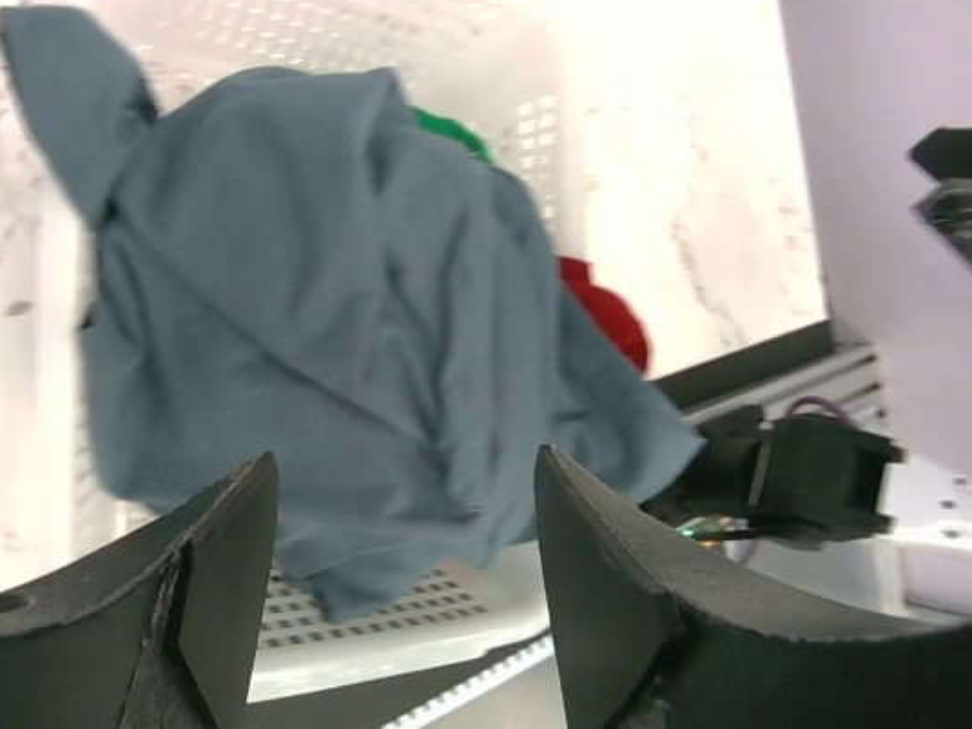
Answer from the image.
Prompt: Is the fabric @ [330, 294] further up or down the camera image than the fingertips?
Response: Up.

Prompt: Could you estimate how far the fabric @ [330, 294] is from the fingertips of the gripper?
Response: Approx. 153 mm.

